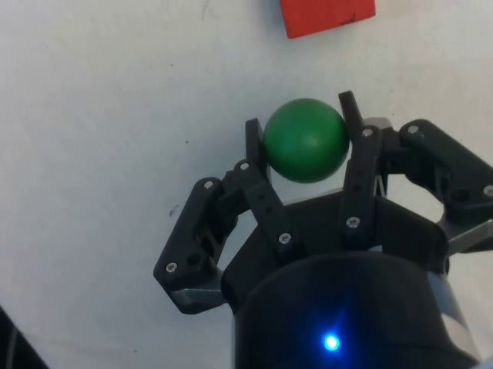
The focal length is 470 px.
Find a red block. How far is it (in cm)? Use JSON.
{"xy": [326, 16], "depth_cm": 25.8}
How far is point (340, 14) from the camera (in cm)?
25.7
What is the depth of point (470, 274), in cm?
42.6
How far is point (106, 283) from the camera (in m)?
0.47
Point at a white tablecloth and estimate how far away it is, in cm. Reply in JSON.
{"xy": [116, 114], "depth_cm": 35.8}
